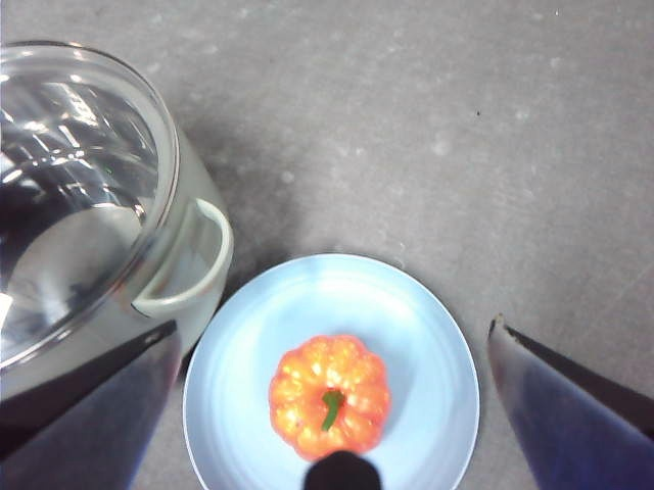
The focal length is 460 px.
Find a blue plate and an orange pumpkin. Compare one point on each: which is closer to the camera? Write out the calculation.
Blue plate: pixel (330, 295), depth ~ 36.7 cm
Orange pumpkin: pixel (330, 395), depth ~ 27.9 cm
Compare the depths: 27.9 < 36.7
Closer to the camera: orange pumpkin
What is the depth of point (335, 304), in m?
0.36
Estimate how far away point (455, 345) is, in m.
0.33
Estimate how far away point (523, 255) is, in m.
0.38
